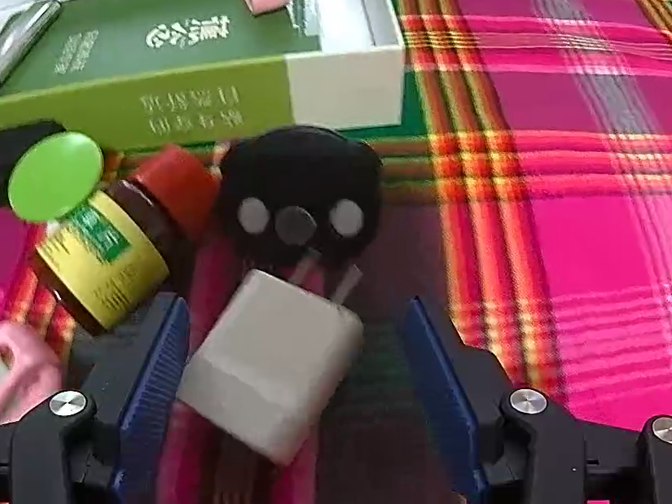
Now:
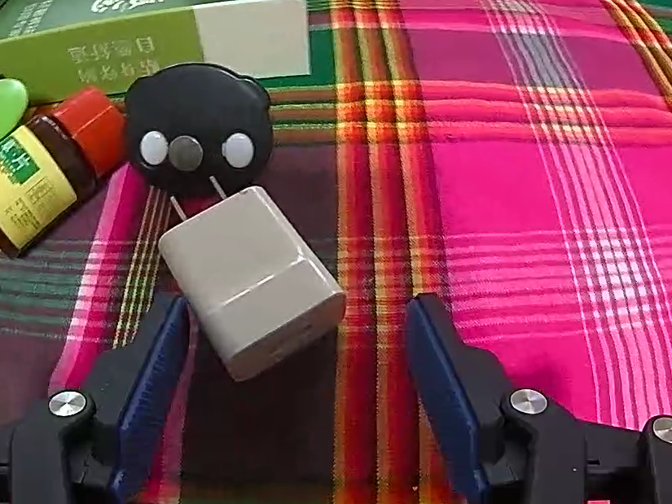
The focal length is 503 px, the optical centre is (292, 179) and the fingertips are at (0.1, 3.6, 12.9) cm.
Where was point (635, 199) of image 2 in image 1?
out of view
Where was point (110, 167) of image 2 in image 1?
[199, 232]
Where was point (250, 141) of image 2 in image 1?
[359, 208]
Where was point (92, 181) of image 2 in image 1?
[181, 249]
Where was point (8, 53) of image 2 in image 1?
[71, 102]
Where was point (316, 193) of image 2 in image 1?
[425, 258]
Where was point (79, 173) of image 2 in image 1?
[168, 242]
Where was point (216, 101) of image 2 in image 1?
[322, 166]
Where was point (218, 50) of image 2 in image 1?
[308, 101]
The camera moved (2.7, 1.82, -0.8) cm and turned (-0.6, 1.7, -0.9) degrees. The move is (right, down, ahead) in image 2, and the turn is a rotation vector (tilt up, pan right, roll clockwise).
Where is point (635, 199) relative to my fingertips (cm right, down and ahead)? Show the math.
In image 1: out of view, so can't triangulate
Estimated depth: about 14.1 cm
Right of the camera: about 11.6 cm
Down from the camera: about 0.7 cm
From the fingertips = (right, down, depth) - fingertips = (11.6, 0.7, 14.1) - (0.1, 3.6, 12.9) = (11.5, -2.9, 1.2) cm
If I closed now, would that point be between the fingertips? no
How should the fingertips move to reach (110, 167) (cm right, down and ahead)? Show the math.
In image 1: (199, 232)
Lens distortion: too large to triangulate
Estimated depth: about 15.2 cm
Right of the camera: about -5.8 cm
Down from the camera: about -0.4 cm
From the fingertips = (right, down, depth) - fingertips = (-5.8, -0.4, 15.2) - (0.1, 3.6, 12.9) = (-5.9, -4.0, 2.3) cm
If I closed now, would that point be between the fingertips? no
